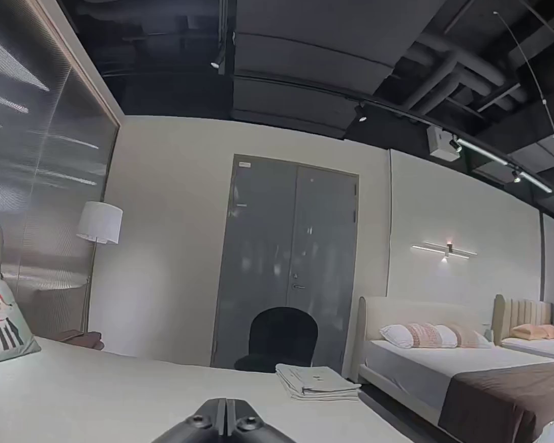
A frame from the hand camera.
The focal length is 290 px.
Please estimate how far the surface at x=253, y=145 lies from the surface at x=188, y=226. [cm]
It's about 117.0 cm.

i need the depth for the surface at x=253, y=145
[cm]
It's roughly 321.6 cm from the lens.

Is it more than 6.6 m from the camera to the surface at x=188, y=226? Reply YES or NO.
NO

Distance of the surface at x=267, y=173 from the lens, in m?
That's 3.173 m.

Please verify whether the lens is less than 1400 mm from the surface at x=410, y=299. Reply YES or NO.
NO

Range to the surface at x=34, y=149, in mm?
1528 mm or so.

